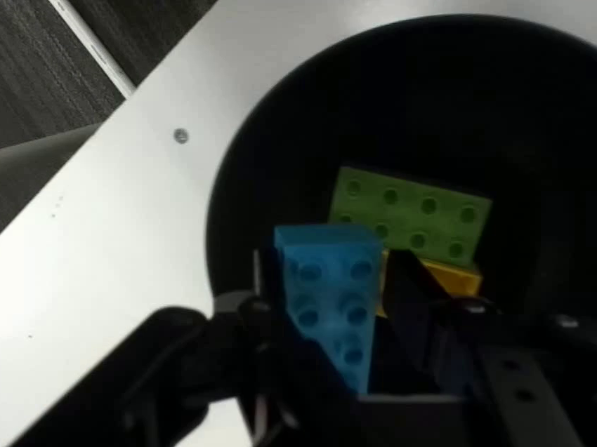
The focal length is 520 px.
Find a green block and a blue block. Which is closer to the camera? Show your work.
Green block: at (413, 213), depth ~ 22.3 cm
Blue block: at (332, 281), depth ~ 16.3 cm
Comparison: 16.3 < 22.3
Closer: blue block
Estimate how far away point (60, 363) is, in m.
0.35
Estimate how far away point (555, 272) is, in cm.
22.1
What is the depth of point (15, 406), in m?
0.38
